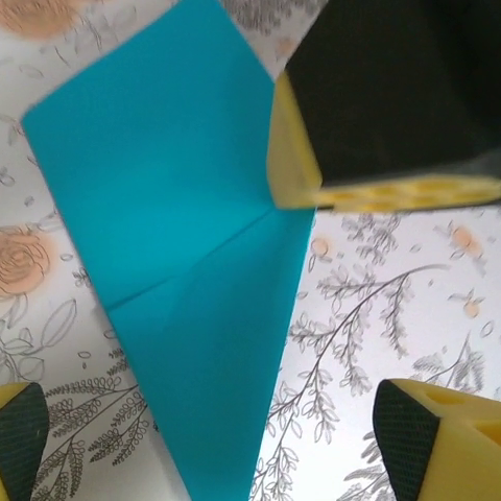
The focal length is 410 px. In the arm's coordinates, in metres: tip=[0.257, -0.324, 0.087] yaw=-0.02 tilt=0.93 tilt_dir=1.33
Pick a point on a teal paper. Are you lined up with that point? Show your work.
Teal paper: pixel (150, 143)
Where the gripper would land if lowered vertically: (163, 416)
Offset right in the picture ≈ -0.013 m
Offset up in the picture ≈ 0.100 m
Picture right, in the arm's axes = (cos(yaw), sin(yaw)) = (cos(-0.02), sin(-0.02)) = (1.000, -0.020)
Picture up, in the arm's axes = (-sin(yaw), cos(yaw)) = (0.020, 1.000)
Move = offset right × picture right + offset up × picture up = -0.013 × (1.000, -0.020) + 0.100 × (0.020, 1.000) = (-0.011, 0.100) m
Target = tip + move = (0.257, -0.324) + (-0.011, 0.100) = (0.246, -0.224) m
Distance to move = √((-0.011)² + 0.100²) = 0.101 m
Lined up (within 0.02 m)? 0.101 ≥ 0.02, so no
